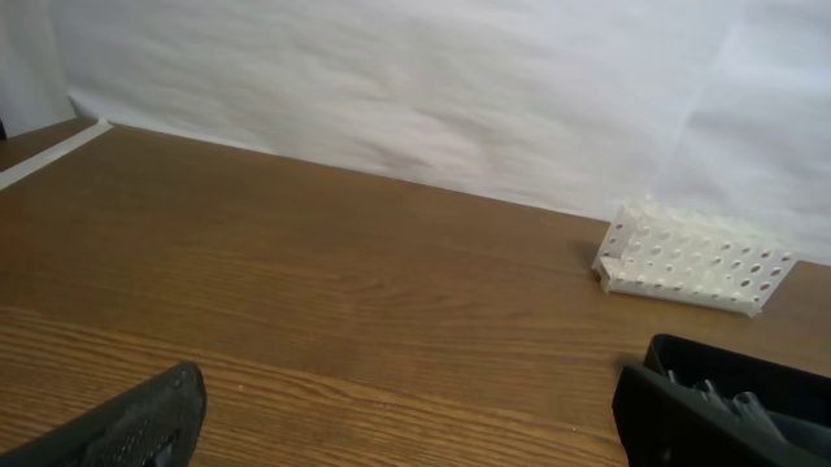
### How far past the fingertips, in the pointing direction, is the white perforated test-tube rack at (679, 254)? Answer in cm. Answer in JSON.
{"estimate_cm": 33.2}

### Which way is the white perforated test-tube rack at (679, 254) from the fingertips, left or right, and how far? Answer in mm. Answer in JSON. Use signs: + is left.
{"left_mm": -267}

